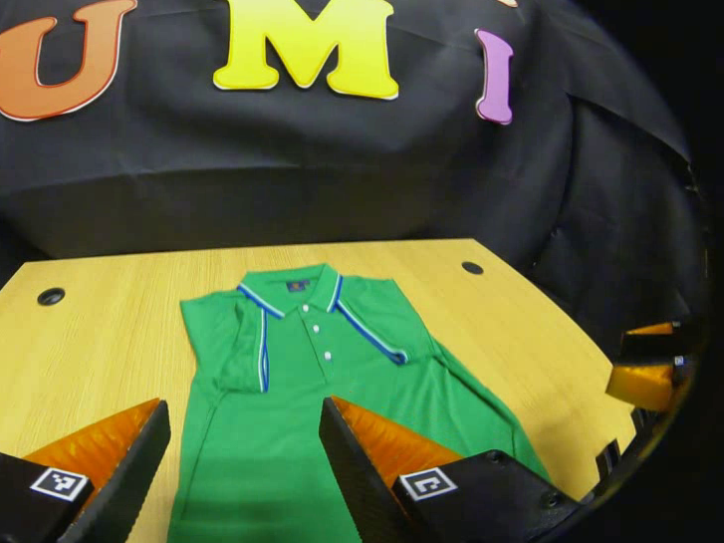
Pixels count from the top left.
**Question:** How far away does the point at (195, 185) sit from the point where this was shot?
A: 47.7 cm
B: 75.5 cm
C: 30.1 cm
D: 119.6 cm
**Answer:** A

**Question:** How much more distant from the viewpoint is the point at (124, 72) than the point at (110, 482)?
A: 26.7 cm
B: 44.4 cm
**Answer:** A

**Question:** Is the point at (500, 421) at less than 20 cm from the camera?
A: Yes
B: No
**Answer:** B

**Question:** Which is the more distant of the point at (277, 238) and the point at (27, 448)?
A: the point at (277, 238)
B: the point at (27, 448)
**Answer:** A

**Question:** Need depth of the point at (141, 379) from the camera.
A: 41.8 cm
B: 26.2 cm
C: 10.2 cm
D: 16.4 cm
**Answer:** B

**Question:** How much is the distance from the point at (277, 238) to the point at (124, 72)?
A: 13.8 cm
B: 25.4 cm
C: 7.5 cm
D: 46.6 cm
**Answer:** D

